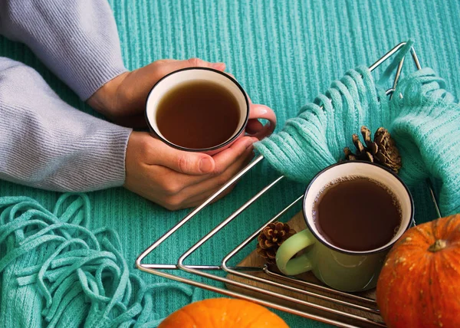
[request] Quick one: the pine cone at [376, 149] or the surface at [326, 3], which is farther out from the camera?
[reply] the surface at [326, 3]
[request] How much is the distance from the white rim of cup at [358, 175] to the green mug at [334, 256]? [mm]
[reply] around 71 mm
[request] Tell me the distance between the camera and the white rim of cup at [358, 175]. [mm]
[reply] around 713 mm
